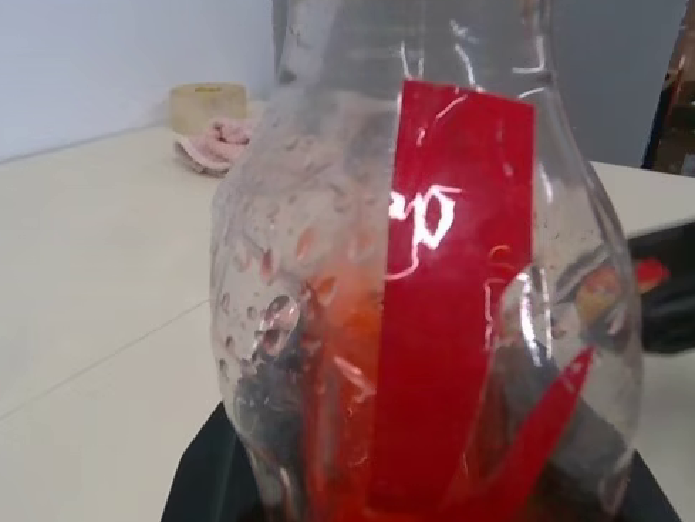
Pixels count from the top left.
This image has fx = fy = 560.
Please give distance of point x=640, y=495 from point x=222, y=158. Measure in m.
0.572 meters
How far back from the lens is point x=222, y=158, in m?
0.597 meters
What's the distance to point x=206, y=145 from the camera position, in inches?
24.1 inches
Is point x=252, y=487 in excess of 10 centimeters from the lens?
No
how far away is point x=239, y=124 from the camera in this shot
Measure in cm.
62.0 centimeters
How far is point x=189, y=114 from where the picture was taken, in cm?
75.2 centimeters
